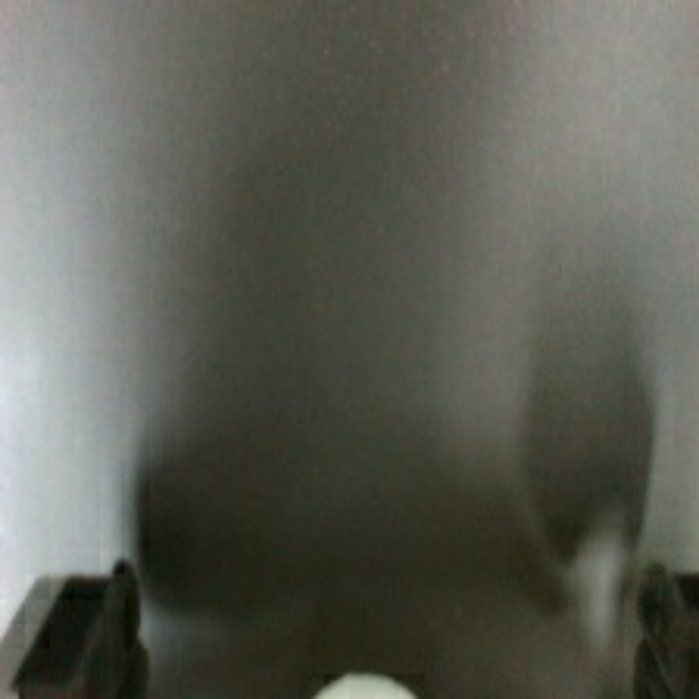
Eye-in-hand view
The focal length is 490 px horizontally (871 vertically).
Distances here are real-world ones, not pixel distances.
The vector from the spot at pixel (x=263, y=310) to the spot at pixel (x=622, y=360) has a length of 6.2 cm.
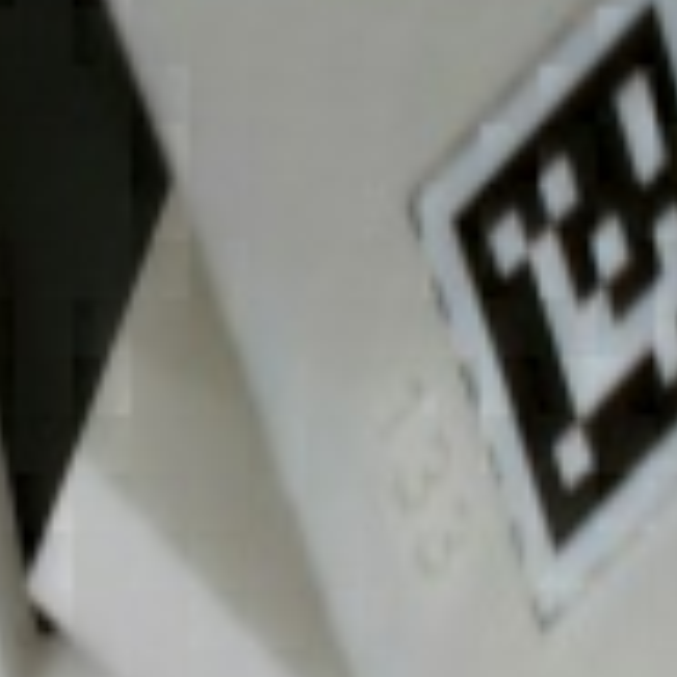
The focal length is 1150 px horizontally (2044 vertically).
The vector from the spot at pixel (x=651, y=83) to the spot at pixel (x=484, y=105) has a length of 1.4 cm.
